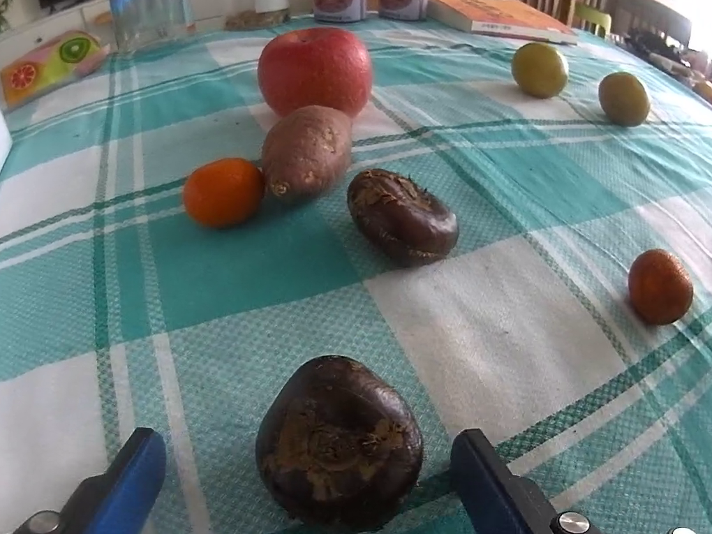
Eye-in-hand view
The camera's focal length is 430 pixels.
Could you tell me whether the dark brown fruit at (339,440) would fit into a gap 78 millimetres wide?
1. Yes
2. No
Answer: 1. Yes
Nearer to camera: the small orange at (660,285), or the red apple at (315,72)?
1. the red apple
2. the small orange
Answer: 2. the small orange
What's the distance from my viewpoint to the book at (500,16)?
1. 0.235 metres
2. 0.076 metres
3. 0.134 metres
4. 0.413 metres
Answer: 4. 0.413 metres
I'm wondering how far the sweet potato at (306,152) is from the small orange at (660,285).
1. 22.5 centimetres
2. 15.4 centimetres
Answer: 2. 15.4 centimetres
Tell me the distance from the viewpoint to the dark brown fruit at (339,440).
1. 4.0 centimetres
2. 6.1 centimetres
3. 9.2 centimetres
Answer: 3. 9.2 centimetres
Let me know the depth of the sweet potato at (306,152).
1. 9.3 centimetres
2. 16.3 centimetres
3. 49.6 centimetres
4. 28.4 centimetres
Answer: 2. 16.3 centimetres
